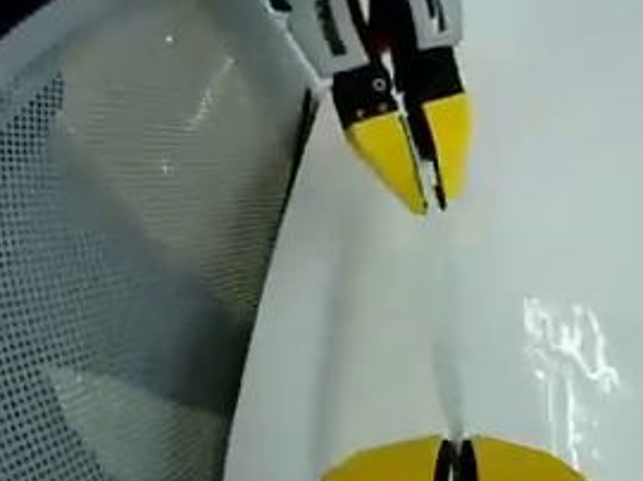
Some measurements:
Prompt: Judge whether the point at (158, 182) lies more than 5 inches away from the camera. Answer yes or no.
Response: Yes

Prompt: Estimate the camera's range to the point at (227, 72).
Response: Approx. 31.1 centimetres

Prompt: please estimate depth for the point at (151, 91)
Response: Approx. 25.9 centimetres

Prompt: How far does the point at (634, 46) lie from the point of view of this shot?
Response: Approx. 45.9 centimetres

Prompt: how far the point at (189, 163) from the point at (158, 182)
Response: Approx. 2.8 centimetres

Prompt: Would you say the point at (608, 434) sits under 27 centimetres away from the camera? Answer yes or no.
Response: Yes

